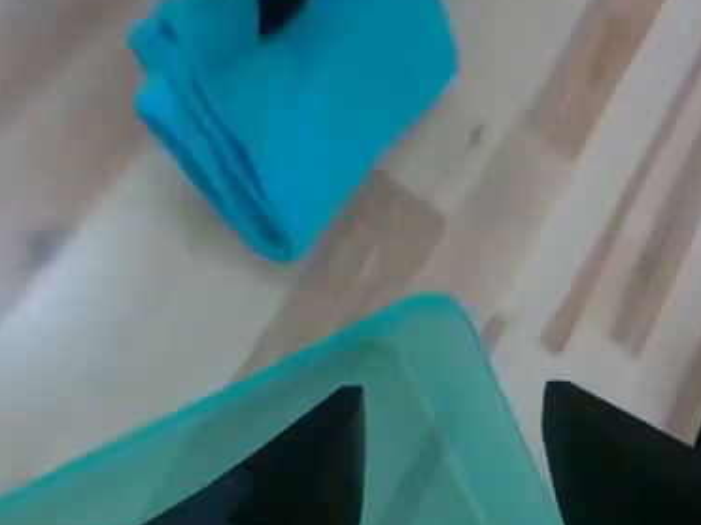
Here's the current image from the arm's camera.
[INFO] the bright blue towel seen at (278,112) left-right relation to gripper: left
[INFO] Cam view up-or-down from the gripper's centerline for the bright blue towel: up
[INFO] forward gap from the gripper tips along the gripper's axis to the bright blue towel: 14.8 cm
